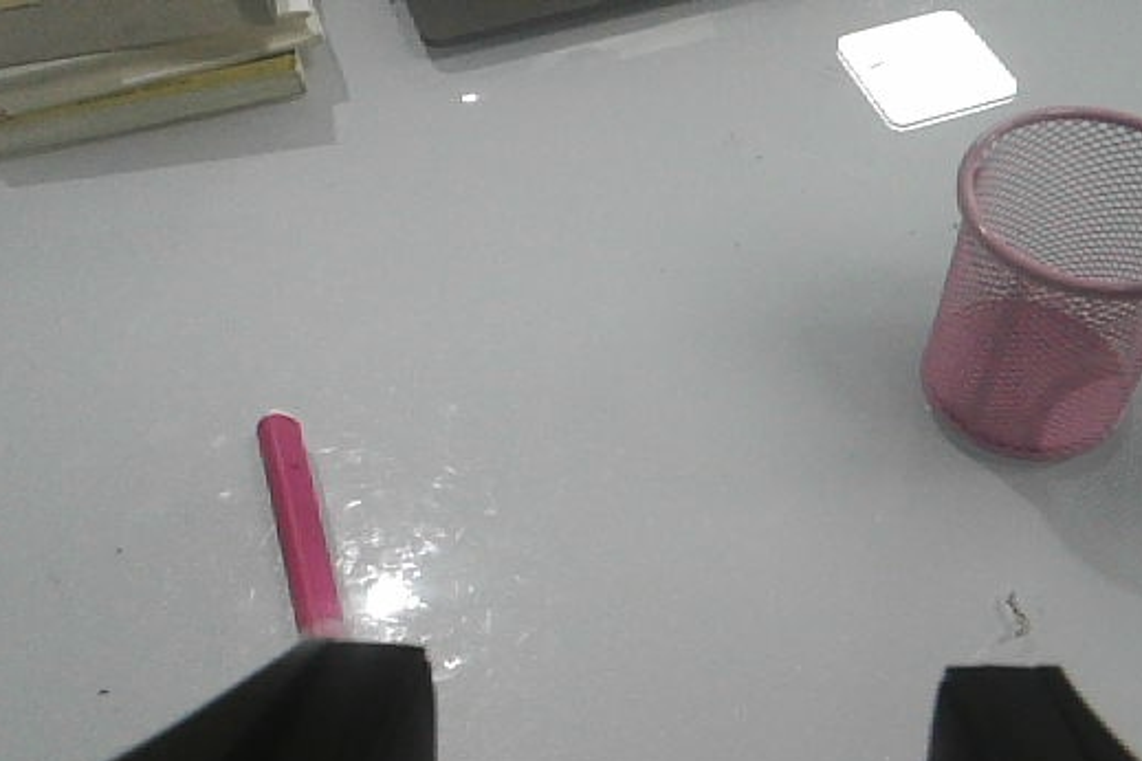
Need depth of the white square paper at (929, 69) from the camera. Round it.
55 cm
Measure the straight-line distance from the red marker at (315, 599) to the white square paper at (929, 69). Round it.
39 cm
